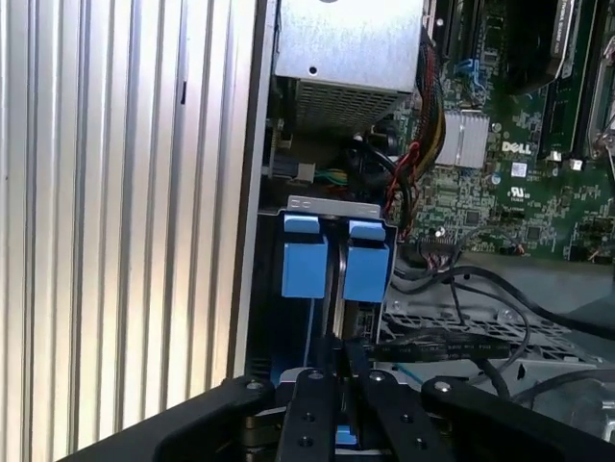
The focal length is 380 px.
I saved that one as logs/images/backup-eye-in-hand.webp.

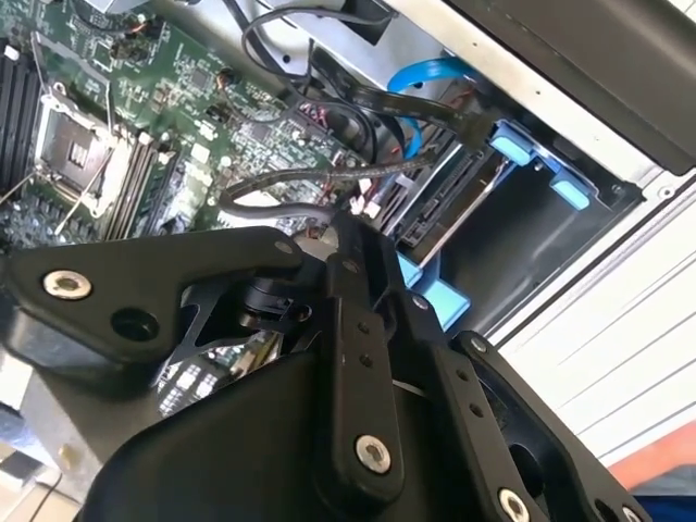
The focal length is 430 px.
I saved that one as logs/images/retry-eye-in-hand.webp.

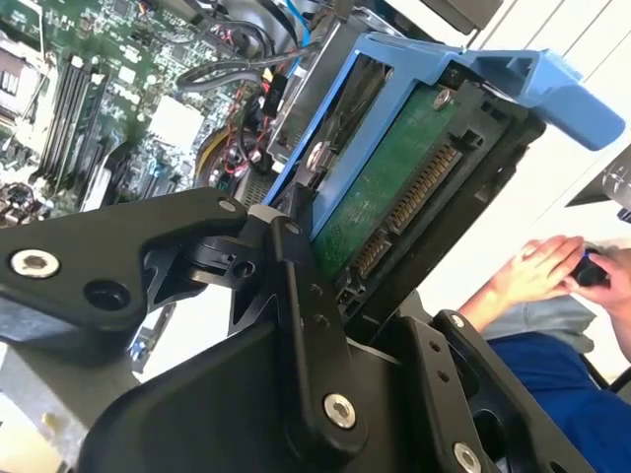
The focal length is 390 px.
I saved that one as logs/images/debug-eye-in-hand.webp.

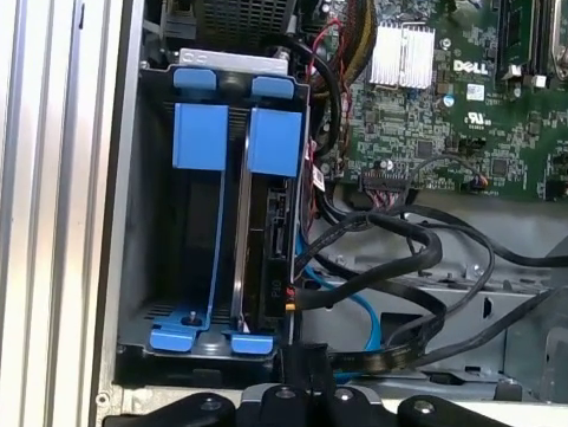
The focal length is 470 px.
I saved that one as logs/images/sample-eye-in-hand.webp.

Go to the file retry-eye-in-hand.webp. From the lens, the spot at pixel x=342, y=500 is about 2.5 inches away.
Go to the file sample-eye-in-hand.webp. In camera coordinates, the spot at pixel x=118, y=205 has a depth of 6.7 inches.
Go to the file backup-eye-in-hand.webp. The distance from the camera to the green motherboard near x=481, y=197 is 12.8 inches.
